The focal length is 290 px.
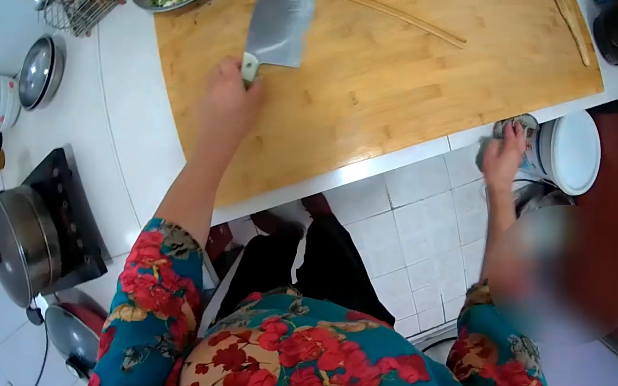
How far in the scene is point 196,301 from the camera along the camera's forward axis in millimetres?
272

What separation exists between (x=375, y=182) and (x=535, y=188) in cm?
79.2

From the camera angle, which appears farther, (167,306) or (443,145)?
(443,145)

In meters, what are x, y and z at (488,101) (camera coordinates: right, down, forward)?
(0.307, -0.160, 0.403)

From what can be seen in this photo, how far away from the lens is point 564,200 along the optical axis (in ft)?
2.812

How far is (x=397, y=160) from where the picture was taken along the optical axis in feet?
1.467

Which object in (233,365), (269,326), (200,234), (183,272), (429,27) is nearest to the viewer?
(233,365)

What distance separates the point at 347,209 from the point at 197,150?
948 mm

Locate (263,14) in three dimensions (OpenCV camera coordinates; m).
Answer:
(-0.078, -0.282, 0.384)

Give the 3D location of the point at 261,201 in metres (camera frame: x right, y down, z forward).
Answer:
(-0.075, 0.014, 0.448)

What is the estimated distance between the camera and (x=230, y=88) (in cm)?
35.7

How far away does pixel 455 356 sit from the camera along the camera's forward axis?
0.261 m

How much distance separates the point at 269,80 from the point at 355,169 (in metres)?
0.193

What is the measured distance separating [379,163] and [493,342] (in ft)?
1.032

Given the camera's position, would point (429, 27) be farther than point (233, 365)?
Yes

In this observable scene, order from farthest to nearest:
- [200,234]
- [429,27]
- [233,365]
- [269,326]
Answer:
[429,27], [200,234], [269,326], [233,365]

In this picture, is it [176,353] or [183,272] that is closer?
[176,353]

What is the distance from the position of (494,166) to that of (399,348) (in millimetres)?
346

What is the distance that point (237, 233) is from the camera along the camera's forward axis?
1277 mm

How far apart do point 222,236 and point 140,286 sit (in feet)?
3.212

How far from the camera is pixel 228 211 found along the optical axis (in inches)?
17.54

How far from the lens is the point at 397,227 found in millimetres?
1237

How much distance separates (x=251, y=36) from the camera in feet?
1.274
